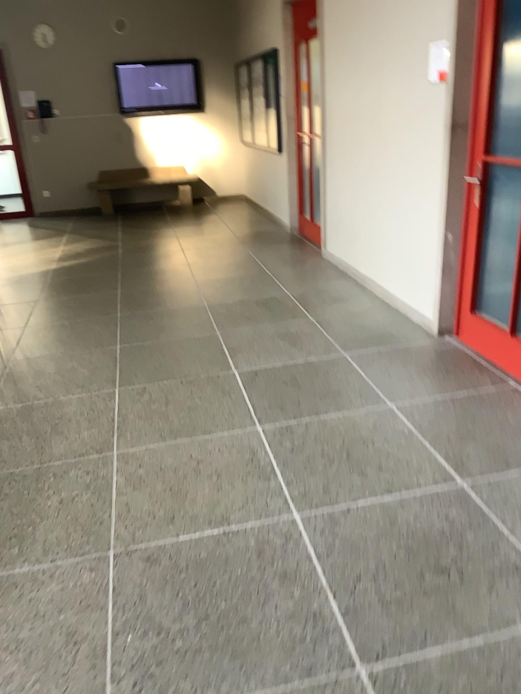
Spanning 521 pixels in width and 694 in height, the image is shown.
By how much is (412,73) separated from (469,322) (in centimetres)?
160

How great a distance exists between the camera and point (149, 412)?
306 cm

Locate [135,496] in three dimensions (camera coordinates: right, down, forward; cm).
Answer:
(-52, 62, 239)

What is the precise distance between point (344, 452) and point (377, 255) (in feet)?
7.69

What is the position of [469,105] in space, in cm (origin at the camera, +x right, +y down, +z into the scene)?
(114, -131, 318)

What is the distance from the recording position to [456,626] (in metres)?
1.73

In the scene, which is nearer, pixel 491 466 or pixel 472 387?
pixel 491 466

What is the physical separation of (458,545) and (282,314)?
253 cm

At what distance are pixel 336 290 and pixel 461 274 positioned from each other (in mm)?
1421

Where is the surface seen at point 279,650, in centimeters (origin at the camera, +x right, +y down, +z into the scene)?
(5, 89, 168)

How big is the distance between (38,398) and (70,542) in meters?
1.33

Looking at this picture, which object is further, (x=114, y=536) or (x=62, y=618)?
(x=114, y=536)

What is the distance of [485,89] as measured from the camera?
318cm

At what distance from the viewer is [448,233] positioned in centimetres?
341

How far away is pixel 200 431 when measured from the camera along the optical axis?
112 inches

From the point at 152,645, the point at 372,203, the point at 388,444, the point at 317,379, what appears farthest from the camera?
the point at 372,203

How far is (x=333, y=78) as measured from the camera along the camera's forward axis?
4988mm

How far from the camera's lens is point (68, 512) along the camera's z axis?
2.33 m

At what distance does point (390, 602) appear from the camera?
5.98 feet

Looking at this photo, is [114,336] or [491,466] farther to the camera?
[114,336]

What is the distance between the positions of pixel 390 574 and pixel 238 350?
2057 millimetres

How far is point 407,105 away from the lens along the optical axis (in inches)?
147

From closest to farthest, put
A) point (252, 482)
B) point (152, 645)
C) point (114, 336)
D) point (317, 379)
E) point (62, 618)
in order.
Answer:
point (152, 645) < point (62, 618) < point (252, 482) < point (317, 379) < point (114, 336)
